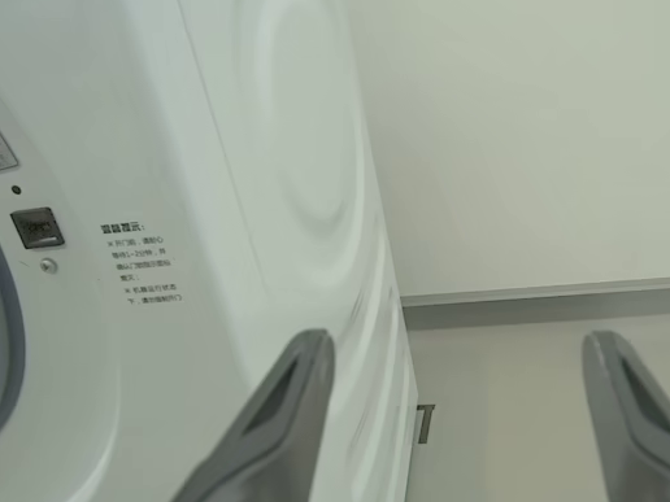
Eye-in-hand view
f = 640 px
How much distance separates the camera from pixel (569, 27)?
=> approximately 81 centimetres
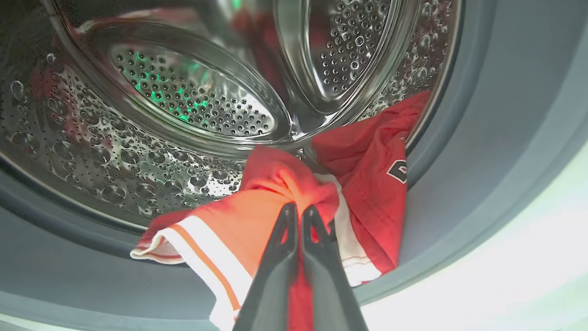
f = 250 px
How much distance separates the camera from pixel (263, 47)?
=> approximately 39 centimetres
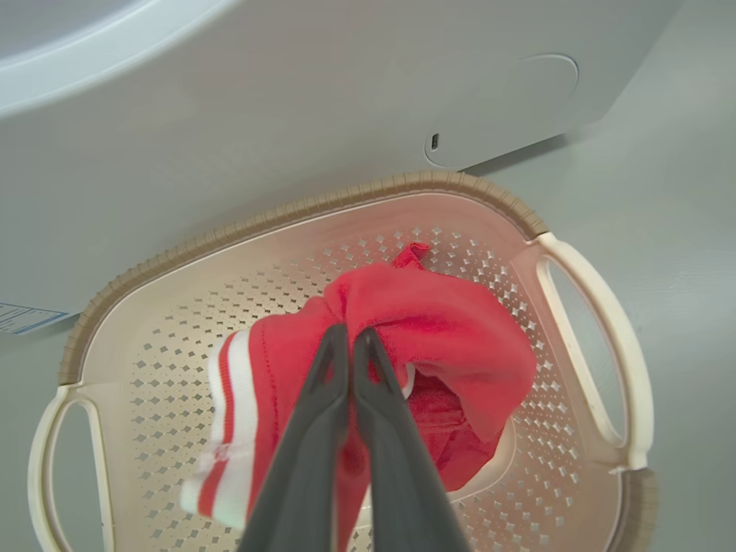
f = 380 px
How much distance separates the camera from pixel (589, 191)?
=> approximately 35 centimetres
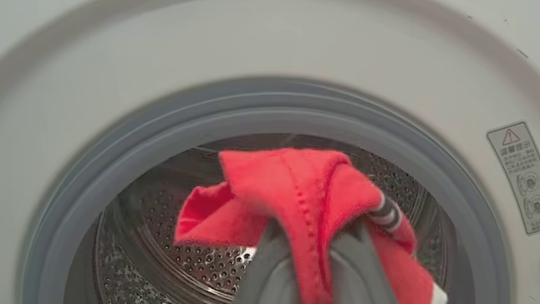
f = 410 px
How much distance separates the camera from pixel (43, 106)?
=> approximately 24 centimetres
